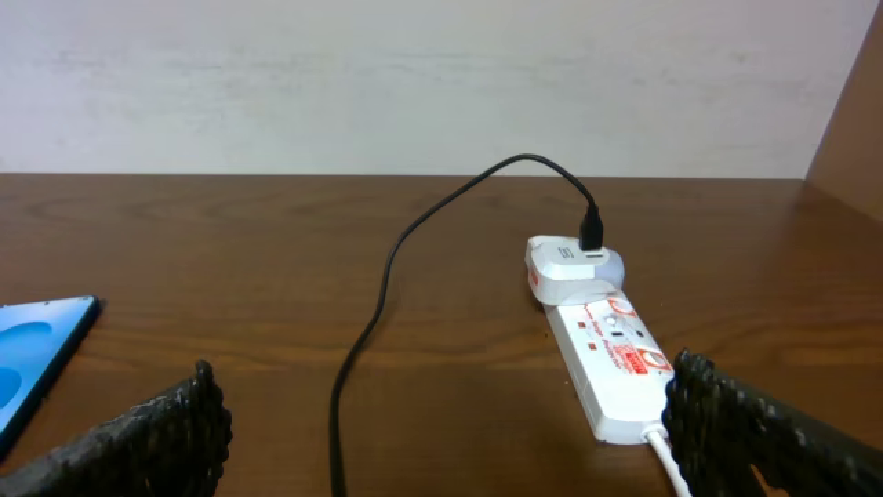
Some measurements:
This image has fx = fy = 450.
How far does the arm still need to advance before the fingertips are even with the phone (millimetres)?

roughly 203 millimetres

